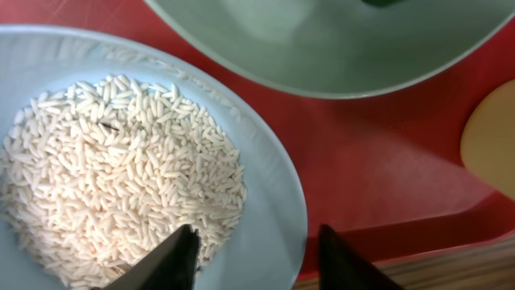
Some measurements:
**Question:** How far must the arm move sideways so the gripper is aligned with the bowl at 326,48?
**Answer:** Right by 0.03 m

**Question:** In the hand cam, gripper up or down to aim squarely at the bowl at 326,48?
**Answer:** Up

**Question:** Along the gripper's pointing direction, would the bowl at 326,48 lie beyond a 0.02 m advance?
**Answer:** Yes

